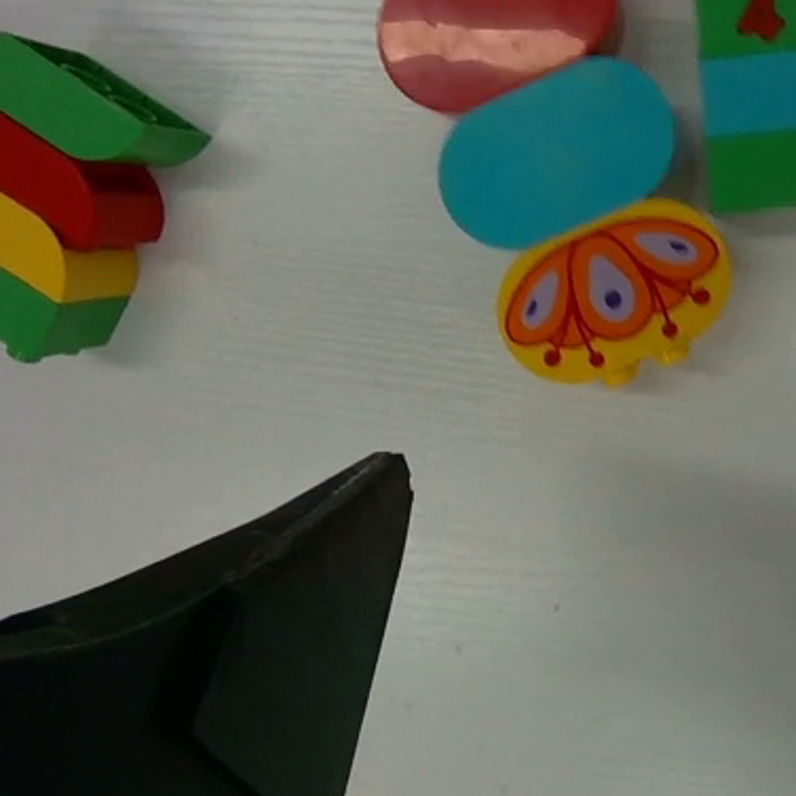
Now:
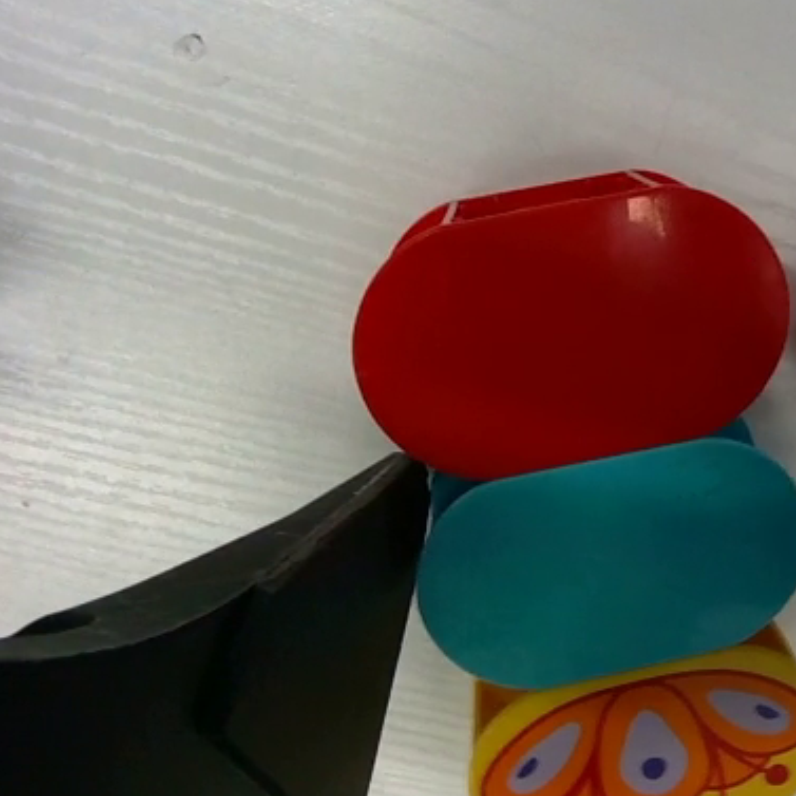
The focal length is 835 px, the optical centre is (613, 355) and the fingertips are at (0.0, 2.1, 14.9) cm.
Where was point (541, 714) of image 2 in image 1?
[531, 267]
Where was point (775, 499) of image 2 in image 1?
[642, 89]
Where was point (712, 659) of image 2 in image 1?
[631, 211]
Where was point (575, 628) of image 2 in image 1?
[535, 198]
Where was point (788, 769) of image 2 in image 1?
[708, 291]
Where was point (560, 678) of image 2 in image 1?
[536, 239]
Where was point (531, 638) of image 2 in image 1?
[510, 210]
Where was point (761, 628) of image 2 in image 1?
[657, 183]
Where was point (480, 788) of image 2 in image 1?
[505, 326]
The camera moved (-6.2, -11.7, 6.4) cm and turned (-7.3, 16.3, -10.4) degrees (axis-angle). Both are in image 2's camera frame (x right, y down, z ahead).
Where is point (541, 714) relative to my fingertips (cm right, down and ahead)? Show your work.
Same point in image 1: (531, 267)
Lens distortion: small
With the camera's turn undone = (531, 267) rotated by (7.3, -16.3, 10.4) degrees = (303, 109)
Shift in y = 109 - 714 = -605 px
Pixels from centre = 109 - 355 = -246 px
Depth = (focal length * move down - pixels from centre * move ahead) / shift = (835 * (-11.7) - (-246) * 6.4) / (-605) = (-9769.5 - (-1574.4)) / (-605) = -8195.1 / (-605) = 13.5 cm
Right of the camera = (x - centre x) * depth / focal length = (541 - 613) * 13.5 / 835 = -1.2 cm
Down from the camera = (y - centre y) * depth / focal length = (714 - 355) * 13.5 / 835 = 5.8 cm
From the fingertips = (right, down, depth) - fingertips = (-1.2, 5.8, 13.5) - (0.0, 2.1, 14.9) = (-1.2, 3.7, -1.4) cm
If I closed now, would that point be between the fingertips? maybe
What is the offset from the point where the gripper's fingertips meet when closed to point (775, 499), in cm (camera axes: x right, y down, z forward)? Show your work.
Same point in image 1: (642, 89)
Lens distortion: small
With the camera's turn undone = (642, 89) rotated by (7.3, -16.3, 10.4) degrees = (459, -54)
Shift in y = -54 - 499 = -553 px
Pixels from centre = -54 - 355 = -409 px
Depth = (focal length * move down - pixels from centre * move ahead) / shift = (835 * (-11.7) - (-409) * 6.4) / (-553) = (-9769.5 - (-2617.6)) / (-553) = -7151.9 / (-553) = 12.9 cm
Right of the camera = (x - centre x) * depth / focal length = (775 - 613) * 12.9 / 835 = 2.5 cm
Down from the camera = (y - centre y) * depth / focal length = (499 - 355) * 12.9 / 835 = 2.2 cm
From the fingertips = (right, down, depth) - fingertips = (2.5, 2.2, 12.9) - (0.0, 2.1, 14.9) = (2.5, 0.1, -2.0) cm
If I closed now, would that point be between the fingertips? maybe
